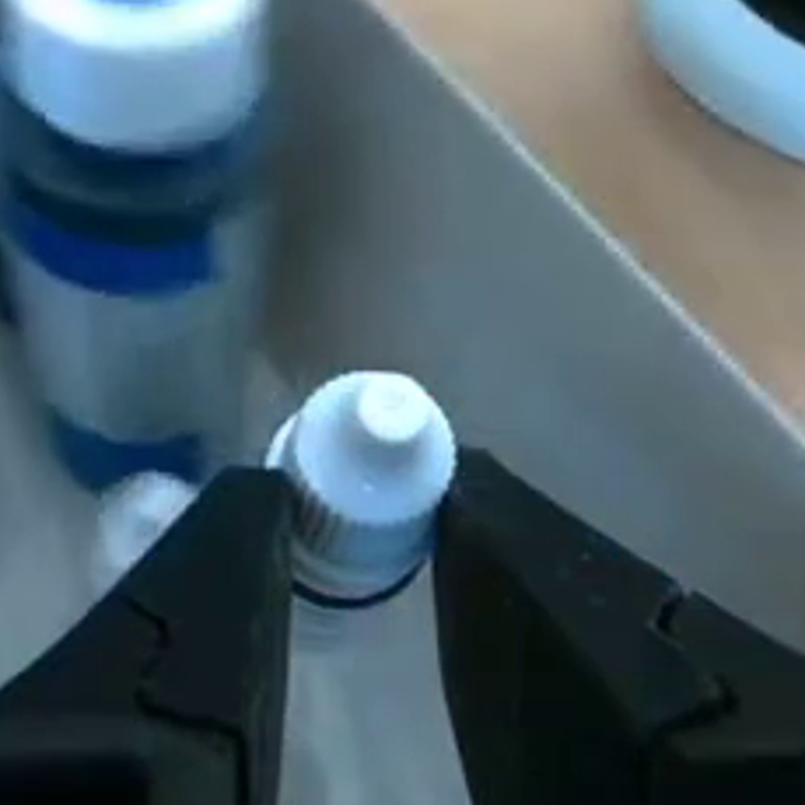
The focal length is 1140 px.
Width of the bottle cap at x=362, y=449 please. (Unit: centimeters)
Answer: 1.3 centimeters.
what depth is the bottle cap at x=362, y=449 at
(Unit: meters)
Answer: 0.093 meters.
